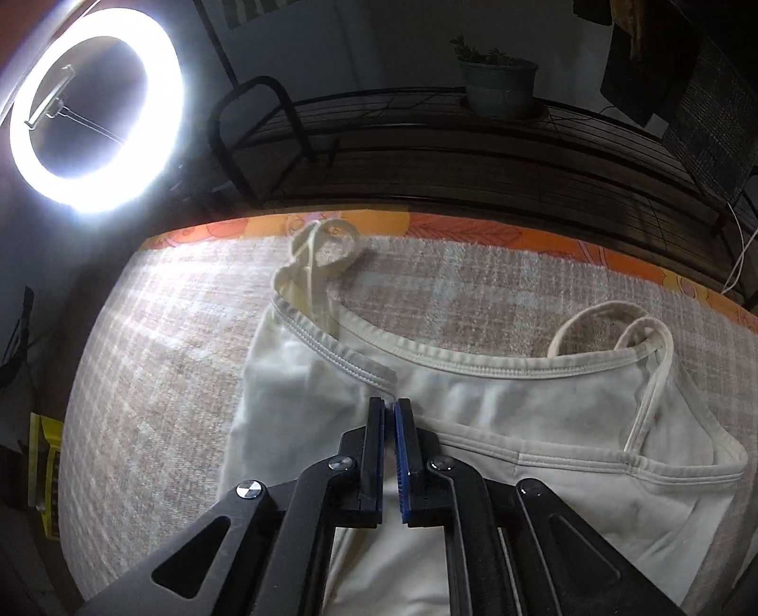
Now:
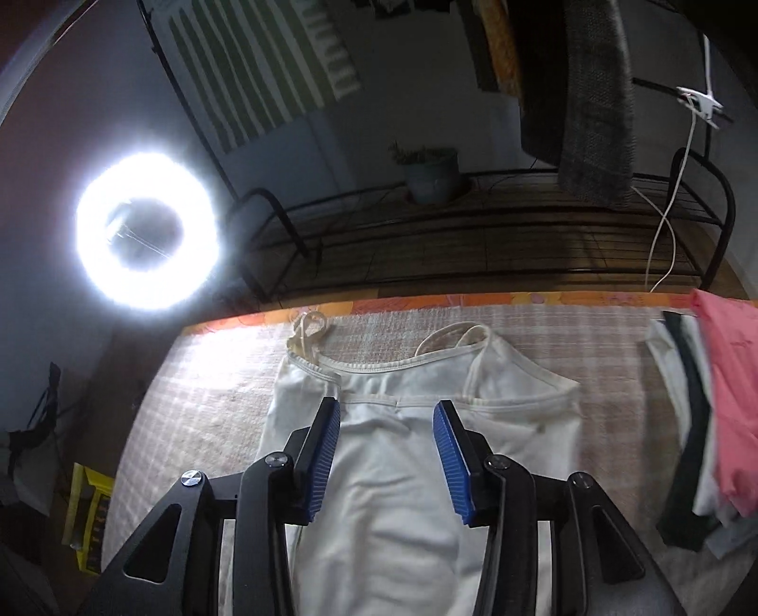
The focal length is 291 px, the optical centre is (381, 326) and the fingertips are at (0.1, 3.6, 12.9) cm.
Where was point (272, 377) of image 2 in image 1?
[244, 339]
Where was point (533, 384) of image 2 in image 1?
[697, 438]
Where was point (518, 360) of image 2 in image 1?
[687, 390]
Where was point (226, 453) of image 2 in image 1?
[169, 469]
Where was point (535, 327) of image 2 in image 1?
[695, 336]
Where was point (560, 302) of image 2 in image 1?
[707, 302]
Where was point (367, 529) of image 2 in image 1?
out of view
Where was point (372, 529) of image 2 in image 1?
out of view
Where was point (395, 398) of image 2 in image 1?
[516, 445]
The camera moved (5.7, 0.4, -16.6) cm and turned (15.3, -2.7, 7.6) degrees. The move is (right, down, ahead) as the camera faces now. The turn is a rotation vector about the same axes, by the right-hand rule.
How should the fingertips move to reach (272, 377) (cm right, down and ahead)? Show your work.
In image 1: (244, 339)
Lens distortion: small
With the camera's turn undone = (244, 339) rotated by (-15.3, 2.7, -7.6) degrees = (261, 437)
Parallax in y = 437 − 377 = 60 px
Pixels from centre = 437 − 326 = 111 px
Depth = (focal length × move down − pixels from centre × move ahead) ÷ parallax = (291 × 0.4 − 111 × (-16.6)) ÷ 60 = (116.4 − (-1842.6)) ÷ 60 = 1959 ÷ 60 = 32.6 cm
Right of the camera ≈ -13.1 cm
Down from the camera ≈ 6.0 cm
Offset = (right, down, depth) − fingertips = (-13.1, 6.0, 32.6) − (0.1, 3.6, 12.9) = (-13.2, 2.4, 19.7) cm
Between the fingers? no
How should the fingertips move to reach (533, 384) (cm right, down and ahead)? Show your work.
In image 1: (697, 438)
Lens distortion: too large to triangulate
Estimated depth ≈ 21.4 cm
Right of the camera ≈ 12.5 cm
Down from the camera ≈ 4.8 cm
Offset = (right, down, depth) − fingertips = (12.5, 4.8, 21.4) − (0.1, 3.6, 12.9) = (12.4, 1.2, 8.5) cm
Between the fingers? no
